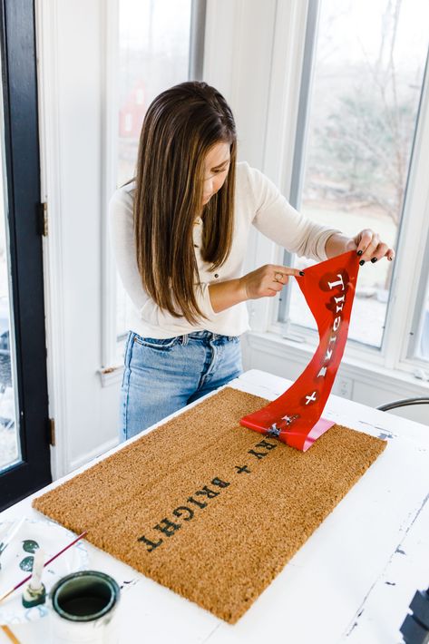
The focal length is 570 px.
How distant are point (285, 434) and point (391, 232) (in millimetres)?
1434

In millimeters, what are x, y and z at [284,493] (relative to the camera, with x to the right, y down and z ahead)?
(137, 337, 1123)

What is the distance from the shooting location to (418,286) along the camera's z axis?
2.36 m

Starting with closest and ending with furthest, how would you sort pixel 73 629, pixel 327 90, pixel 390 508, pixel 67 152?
pixel 73 629
pixel 390 508
pixel 67 152
pixel 327 90

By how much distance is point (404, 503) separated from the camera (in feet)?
3.77

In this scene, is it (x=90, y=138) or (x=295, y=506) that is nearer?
(x=295, y=506)

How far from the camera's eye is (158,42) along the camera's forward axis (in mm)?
2371

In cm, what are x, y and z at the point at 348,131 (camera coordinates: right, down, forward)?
(58, -83, 249)

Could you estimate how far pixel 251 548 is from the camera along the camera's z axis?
0.97 metres

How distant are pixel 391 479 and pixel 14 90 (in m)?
1.61

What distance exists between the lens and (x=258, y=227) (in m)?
1.77

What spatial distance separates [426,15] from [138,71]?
1.13 meters

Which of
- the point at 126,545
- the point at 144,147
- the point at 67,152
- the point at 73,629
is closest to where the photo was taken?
the point at 73,629

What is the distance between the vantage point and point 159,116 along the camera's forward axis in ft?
4.58

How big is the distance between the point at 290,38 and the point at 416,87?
0.59m

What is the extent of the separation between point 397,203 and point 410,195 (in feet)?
0.42

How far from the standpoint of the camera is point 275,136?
2609 millimetres

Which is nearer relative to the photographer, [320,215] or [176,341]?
[176,341]

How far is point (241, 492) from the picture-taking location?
3.67 feet

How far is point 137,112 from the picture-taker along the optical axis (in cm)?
237

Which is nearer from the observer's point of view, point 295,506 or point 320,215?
point 295,506

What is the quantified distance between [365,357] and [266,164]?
995 millimetres

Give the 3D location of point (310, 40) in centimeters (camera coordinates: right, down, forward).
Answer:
(42, -123, 249)
